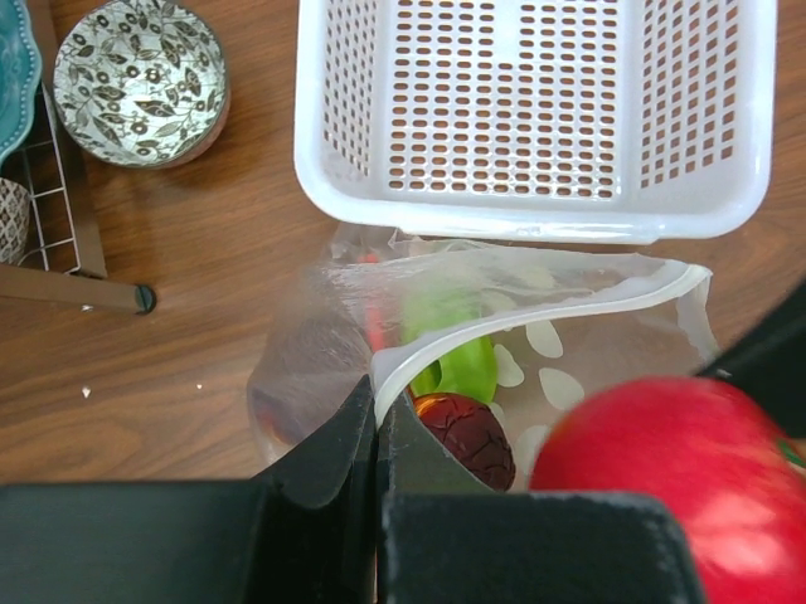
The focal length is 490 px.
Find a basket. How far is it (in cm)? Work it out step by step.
Pixel: (529, 224)
Edge pixels: (295, 122), (773, 122)
Apparent size = 773 - 295 = 478 px
Physical size ≈ 26.3 cm
Depth = focal length · physical size / apparent size = 490 · 26.3 / 478 = 27.0 cm
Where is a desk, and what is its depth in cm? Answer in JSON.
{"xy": [189, 351], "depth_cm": 37.3}
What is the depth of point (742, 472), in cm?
10.8
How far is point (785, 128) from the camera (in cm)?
37.6
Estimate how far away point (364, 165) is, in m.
0.350
